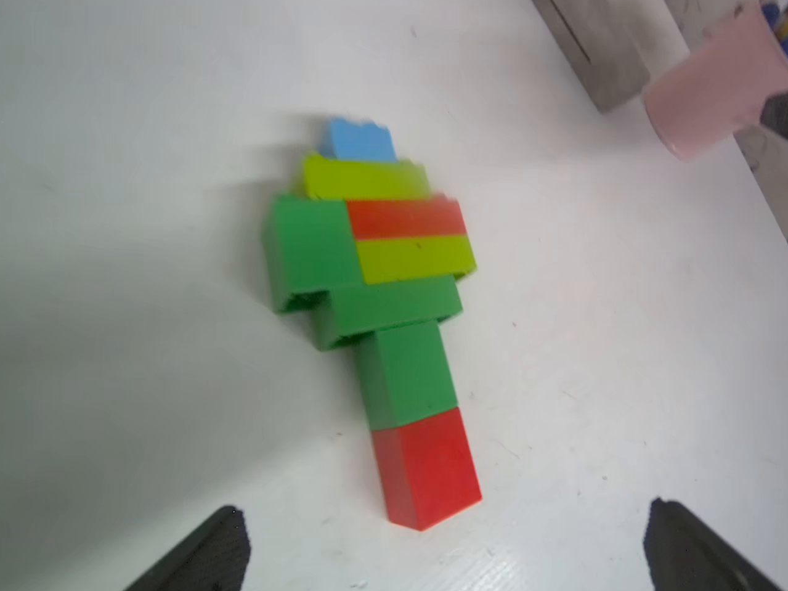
Does the grey block appear on the left or right relative to the tool tip?
Answer:
right
Tool tip moves 250 millimetres along its heading. Still short of the grey block afterwards?
Answer:
yes
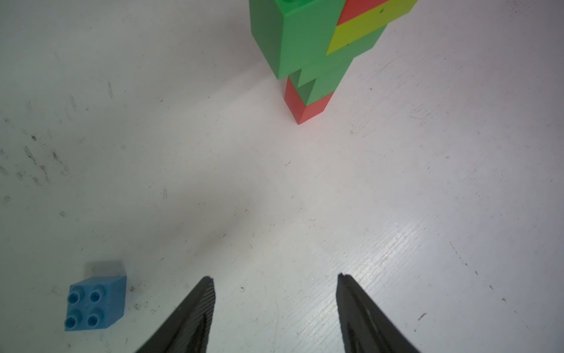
Does the small blue brick at (94,303) appear on the left or right relative to the tool tip?
Answer:
left
Tool tip moves 70 millimetres along its heading. Still short of the small blue brick at (94,303) afterwards?
Answer:
no
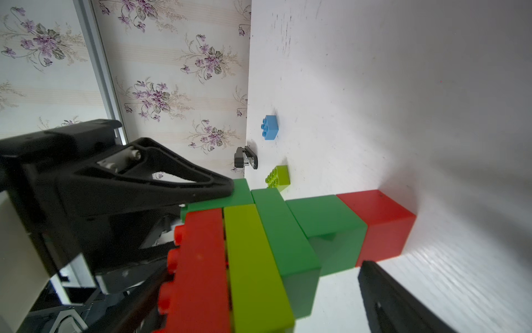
Does the loose lime brick at (278,175) appear on the left or right relative to the tool tip?
Answer:
right
Tool tip moves 400 millimetres along its heading. Still short of the loose lime brick at (278,175) afterwards?
Answer:
no
